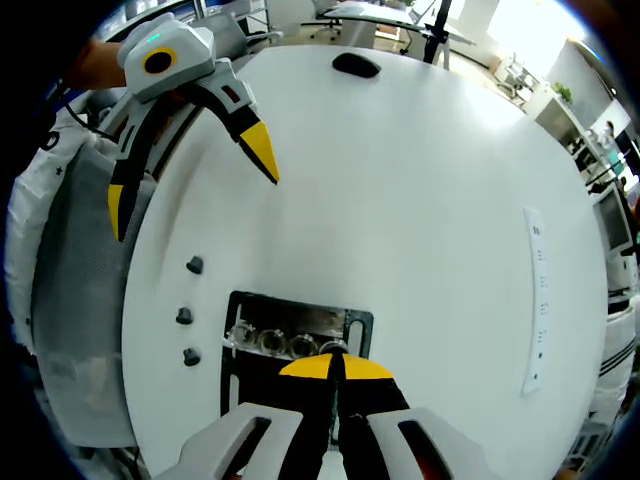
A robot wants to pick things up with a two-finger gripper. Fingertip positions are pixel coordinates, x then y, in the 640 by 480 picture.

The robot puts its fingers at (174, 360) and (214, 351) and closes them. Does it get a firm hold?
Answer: Yes

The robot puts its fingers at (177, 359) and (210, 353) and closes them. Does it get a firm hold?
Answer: Yes

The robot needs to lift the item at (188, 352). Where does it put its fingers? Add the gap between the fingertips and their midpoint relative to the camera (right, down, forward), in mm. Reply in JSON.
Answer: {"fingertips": [[181, 359], [205, 352]], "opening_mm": 36, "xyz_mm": [-144, 104, 170]}

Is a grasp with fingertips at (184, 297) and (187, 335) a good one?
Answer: Yes

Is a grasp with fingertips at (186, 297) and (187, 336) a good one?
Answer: Yes

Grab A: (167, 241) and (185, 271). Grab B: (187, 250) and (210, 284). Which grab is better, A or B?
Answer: B

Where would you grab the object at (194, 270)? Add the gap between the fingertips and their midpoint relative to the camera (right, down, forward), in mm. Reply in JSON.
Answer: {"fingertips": [[184, 249], [213, 286]], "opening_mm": 60, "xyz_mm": [-141, 11, 194]}

